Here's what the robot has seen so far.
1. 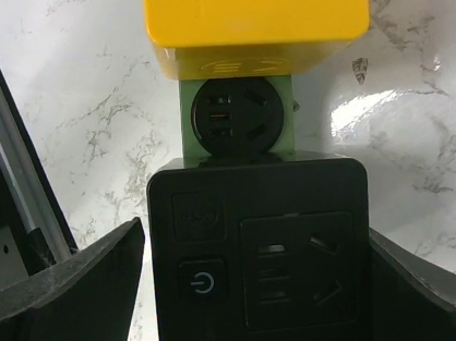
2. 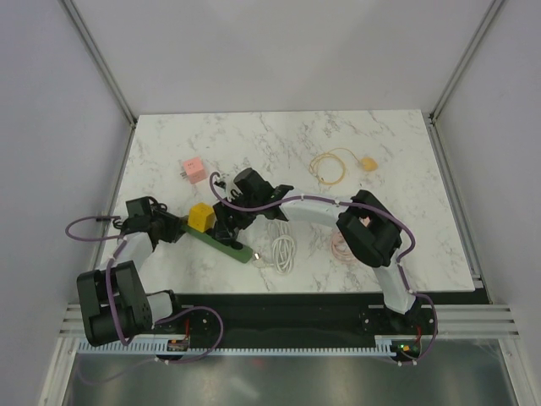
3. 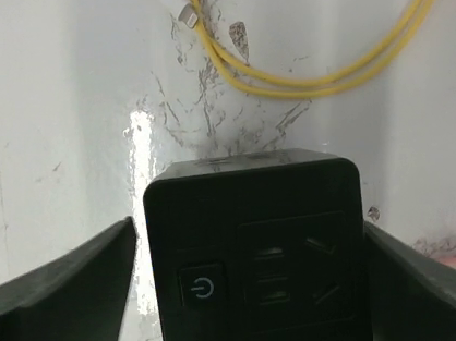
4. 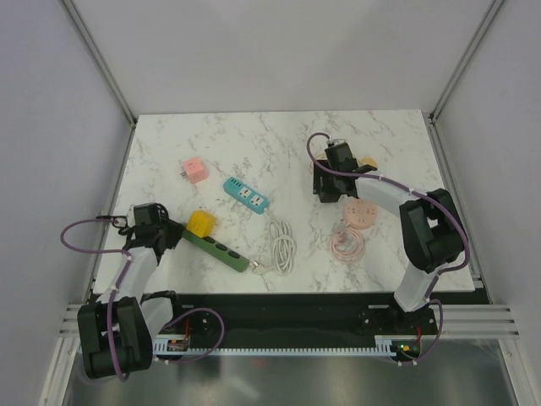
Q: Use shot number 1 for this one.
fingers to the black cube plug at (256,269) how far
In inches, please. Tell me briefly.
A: Looks like 1.4 in.
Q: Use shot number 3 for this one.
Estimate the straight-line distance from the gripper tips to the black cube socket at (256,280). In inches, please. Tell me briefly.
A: 1.4 in away.
